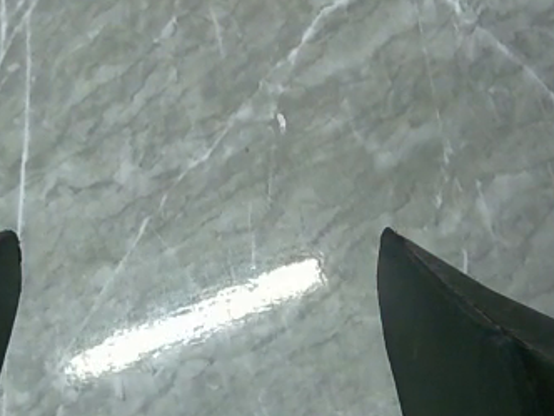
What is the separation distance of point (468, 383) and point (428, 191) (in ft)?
0.619

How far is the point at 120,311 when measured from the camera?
0.326 m

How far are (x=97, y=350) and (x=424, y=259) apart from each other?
0.241 meters

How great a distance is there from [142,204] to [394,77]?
0.137 meters

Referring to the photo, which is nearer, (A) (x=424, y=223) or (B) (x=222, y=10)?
(A) (x=424, y=223)

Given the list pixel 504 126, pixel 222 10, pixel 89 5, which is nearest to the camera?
pixel 504 126

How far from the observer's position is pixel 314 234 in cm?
29.6

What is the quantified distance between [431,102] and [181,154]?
0.122 meters

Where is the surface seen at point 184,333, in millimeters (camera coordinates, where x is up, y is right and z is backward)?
(-59, -44, -312)

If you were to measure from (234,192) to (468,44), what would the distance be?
123 mm

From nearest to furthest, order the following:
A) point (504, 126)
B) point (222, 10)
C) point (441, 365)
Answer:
point (441, 365)
point (504, 126)
point (222, 10)

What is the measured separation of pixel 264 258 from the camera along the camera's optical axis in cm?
30.3

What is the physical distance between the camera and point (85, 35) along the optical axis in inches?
14.00

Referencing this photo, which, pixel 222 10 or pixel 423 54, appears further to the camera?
pixel 222 10

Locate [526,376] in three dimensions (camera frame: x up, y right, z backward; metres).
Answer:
(-0.020, 0.029, -0.081)

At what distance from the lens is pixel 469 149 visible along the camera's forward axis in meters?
0.277

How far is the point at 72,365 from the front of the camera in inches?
13.09

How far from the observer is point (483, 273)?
0.270 metres

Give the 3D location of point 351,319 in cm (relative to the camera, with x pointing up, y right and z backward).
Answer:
(-4.7, 3.1, -28.6)

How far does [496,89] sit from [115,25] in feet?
0.653

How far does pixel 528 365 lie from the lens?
0.271ft

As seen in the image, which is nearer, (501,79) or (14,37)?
(501,79)

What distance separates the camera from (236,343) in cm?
30.3
